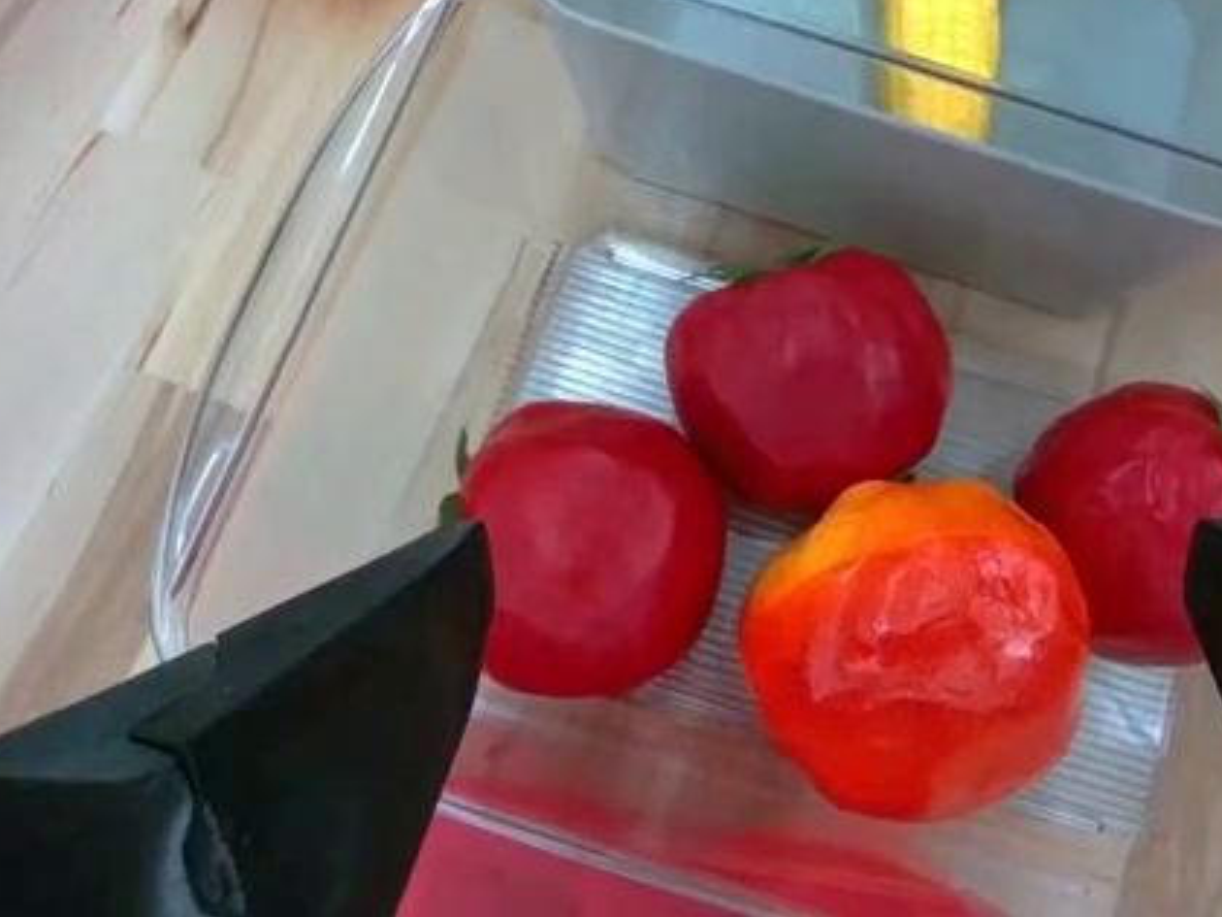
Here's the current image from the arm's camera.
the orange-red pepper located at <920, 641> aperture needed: 7 centimetres
